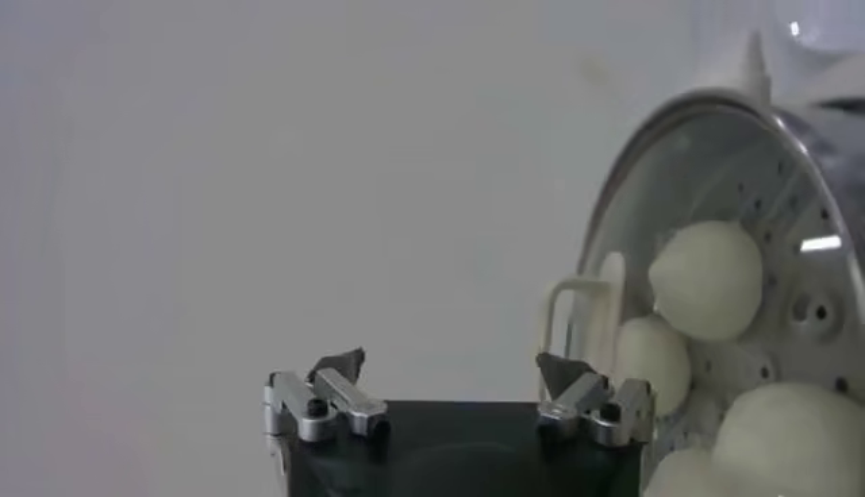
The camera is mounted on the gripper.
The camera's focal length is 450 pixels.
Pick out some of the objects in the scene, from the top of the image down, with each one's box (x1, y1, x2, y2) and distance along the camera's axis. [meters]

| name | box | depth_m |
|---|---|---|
| metal steamer pot | [577, 90, 865, 470] | 0.252 |
| white steamed bun | [649, 221, 762, 340] | 0.270 |
| white steamed bun | [614, 316, 691, 416] | 0.340 |
| white steamed bun | [712, 384, 865, 497] | 0.192 |

